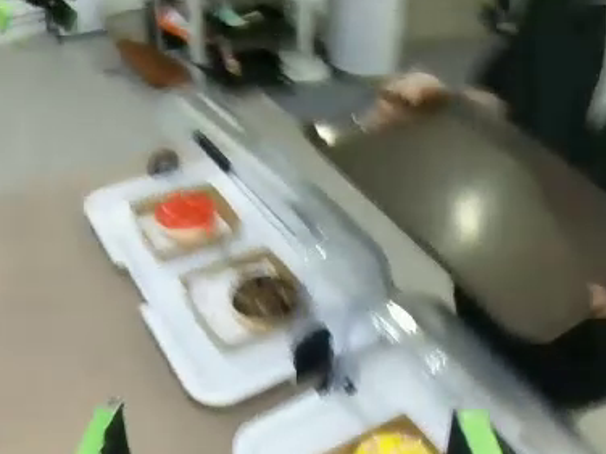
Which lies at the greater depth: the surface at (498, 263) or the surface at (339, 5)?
the surface at (339, 5)
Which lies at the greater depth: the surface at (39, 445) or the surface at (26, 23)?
the surface at (26, 23)
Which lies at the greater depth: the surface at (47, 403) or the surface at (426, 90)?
the surface at (426, 90)
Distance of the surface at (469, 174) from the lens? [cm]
67.7 cm
